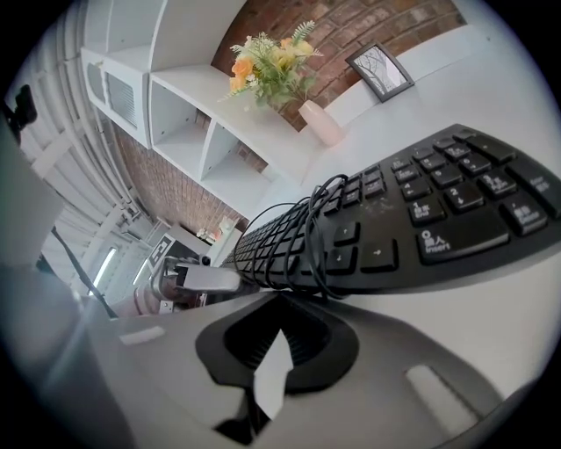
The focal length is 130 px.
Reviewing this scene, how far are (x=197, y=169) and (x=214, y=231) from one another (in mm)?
1449

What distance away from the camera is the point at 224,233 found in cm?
110.0

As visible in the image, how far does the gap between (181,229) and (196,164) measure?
2.156 m

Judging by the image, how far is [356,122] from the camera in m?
0.269

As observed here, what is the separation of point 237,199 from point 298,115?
1.282 ft

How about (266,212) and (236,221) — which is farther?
(236,221)

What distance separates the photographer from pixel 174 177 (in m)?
1.004

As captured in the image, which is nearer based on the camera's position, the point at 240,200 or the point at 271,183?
the point at 240,200

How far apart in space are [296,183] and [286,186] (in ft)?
0.319

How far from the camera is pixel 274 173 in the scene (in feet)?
1.865

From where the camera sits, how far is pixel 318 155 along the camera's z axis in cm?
33.4

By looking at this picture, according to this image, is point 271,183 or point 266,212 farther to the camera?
point 271,183

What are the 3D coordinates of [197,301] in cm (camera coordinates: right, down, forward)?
(-12.3, 11.4, 16.2)

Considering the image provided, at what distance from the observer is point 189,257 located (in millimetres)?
177

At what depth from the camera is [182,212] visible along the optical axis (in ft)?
5.205

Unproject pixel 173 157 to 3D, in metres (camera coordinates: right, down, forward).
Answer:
(-0.380, -0.237, 0.370)

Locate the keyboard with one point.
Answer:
(438, 228)

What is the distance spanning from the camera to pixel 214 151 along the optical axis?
0.347m
